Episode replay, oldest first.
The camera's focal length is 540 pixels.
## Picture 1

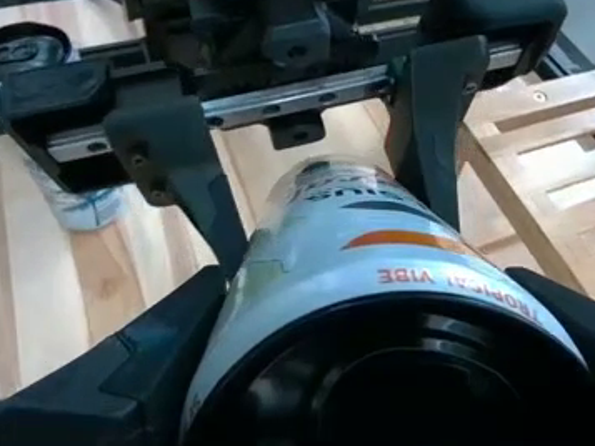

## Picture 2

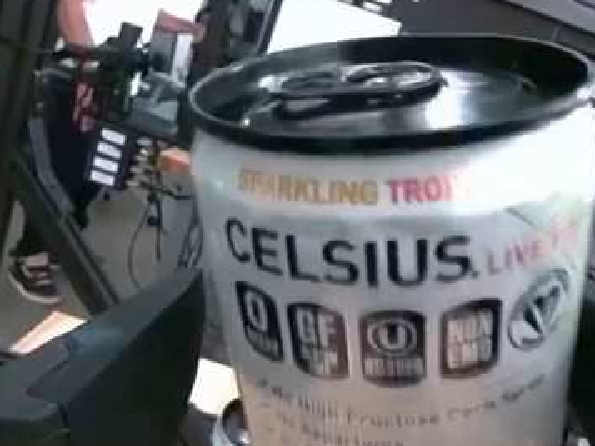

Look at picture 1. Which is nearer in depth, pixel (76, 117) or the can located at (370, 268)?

The can located at (370, 268).

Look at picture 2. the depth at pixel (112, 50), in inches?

About 59.6 in.

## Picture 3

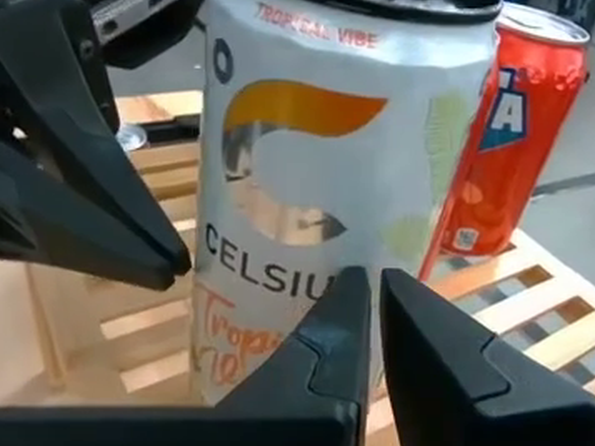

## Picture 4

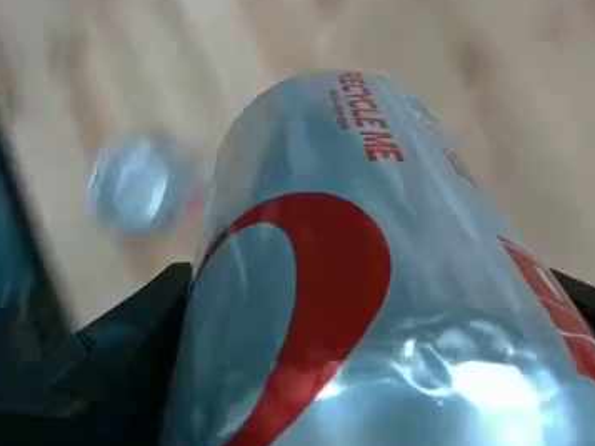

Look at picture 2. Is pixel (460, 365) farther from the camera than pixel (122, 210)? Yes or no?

No.

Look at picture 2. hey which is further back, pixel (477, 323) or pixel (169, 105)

Pixel (169, 105).

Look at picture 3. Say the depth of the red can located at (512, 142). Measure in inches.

About 9.4 in.

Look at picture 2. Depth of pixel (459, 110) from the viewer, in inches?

About 2.6 in.

